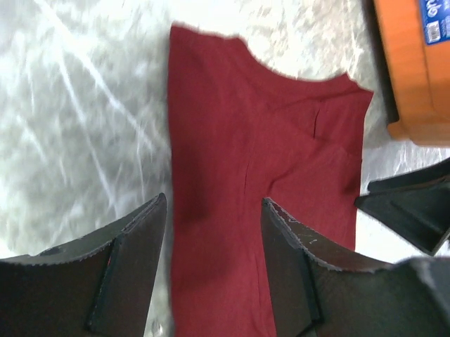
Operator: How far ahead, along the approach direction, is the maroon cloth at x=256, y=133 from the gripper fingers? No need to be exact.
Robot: 9 centimetres
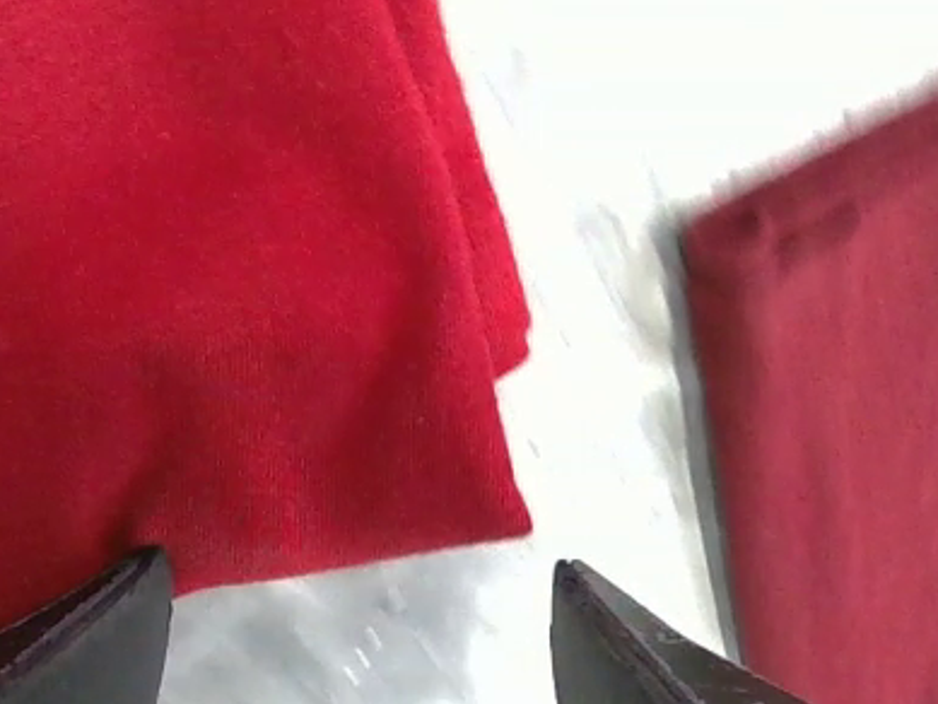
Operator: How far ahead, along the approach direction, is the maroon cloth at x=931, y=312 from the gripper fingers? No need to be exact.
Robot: 7 centimetres
